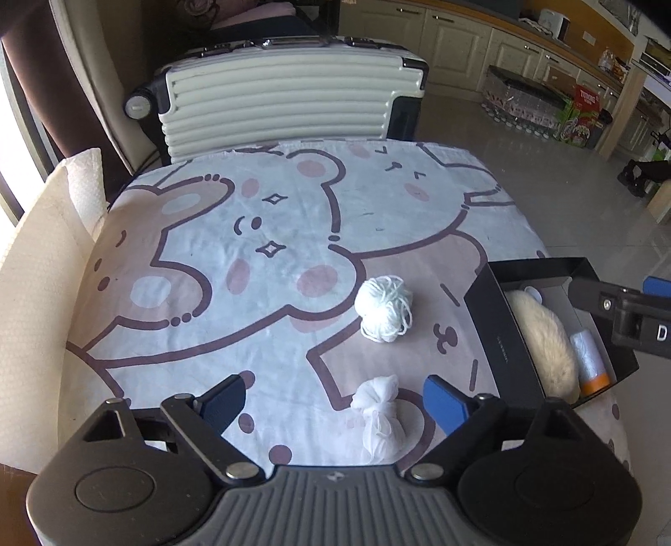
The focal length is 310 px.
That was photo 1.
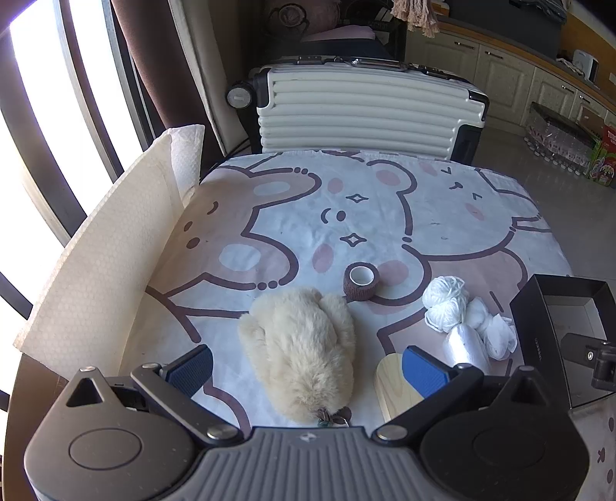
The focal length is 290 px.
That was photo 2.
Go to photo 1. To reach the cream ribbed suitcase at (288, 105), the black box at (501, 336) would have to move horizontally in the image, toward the left.
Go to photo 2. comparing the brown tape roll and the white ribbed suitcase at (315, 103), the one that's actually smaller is the brown tape roll.
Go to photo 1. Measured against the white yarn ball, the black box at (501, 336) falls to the right in the image.
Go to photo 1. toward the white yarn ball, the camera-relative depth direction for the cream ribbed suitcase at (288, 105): closer
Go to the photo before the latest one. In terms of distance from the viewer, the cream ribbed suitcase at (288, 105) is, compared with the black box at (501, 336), farther.
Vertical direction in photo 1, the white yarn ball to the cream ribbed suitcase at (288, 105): up.
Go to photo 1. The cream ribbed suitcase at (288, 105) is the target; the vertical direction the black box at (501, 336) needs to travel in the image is up.
